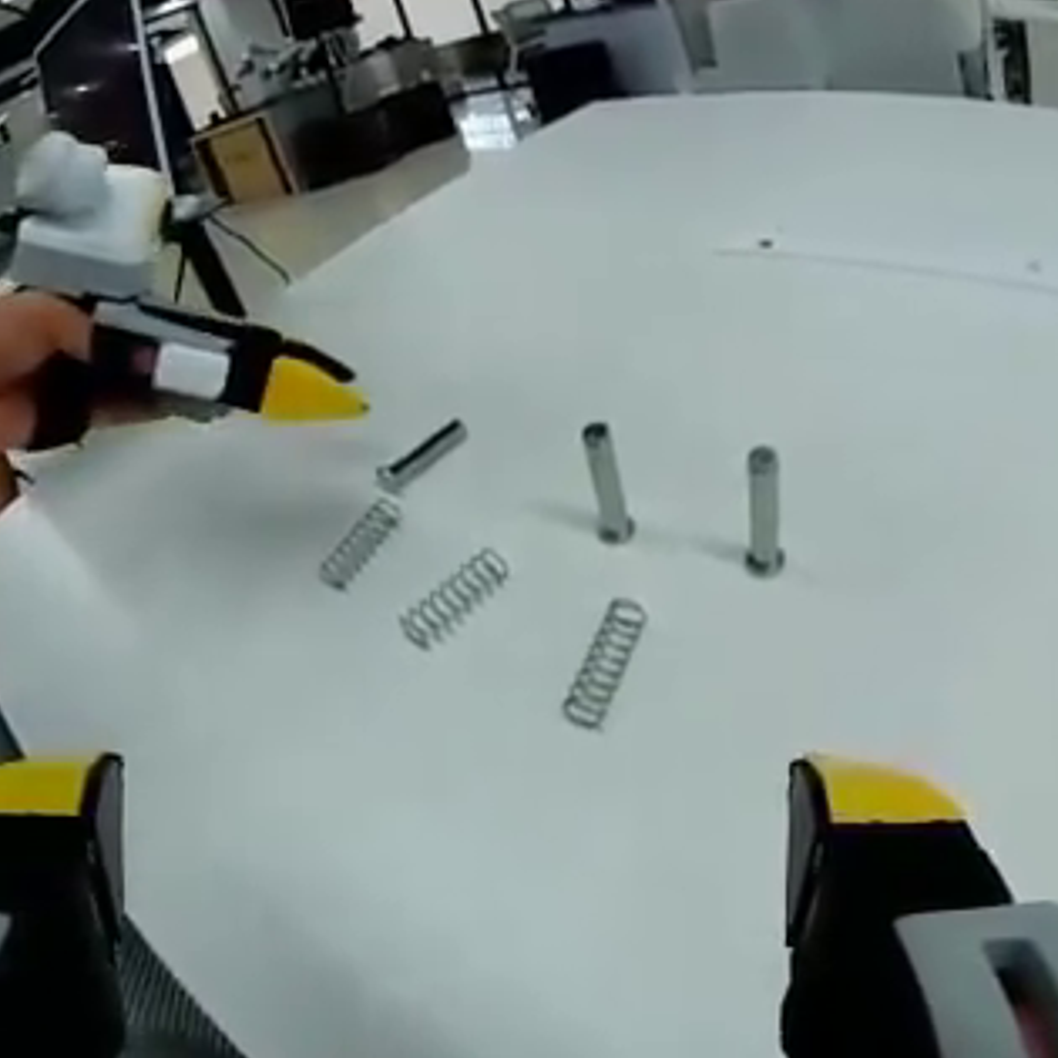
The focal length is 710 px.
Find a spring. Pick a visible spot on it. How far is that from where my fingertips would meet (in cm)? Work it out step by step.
Where the fingertips would meet: pixel (468, 782), depth ~ 12.5 cm
Spring: pixel (478, 576), depth ~ 32.2 cm
Ahead = object depth - fingertip depth = 32.2 - 12.5 = 19.7 cm
Right of the fingertips ~ 1.0 cm
Down from the fingertips ~ -0.8 cm
Distance = sqrt(ahead**2 + right**2 + down**2) = sqrt(19.7**2 + 1.0**2 + (-0.8)**2) = 19.7 cm
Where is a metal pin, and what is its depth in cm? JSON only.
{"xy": [612, 525], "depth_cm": 30.9}
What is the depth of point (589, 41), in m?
4.074
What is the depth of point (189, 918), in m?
0.216
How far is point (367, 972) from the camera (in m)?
0.188
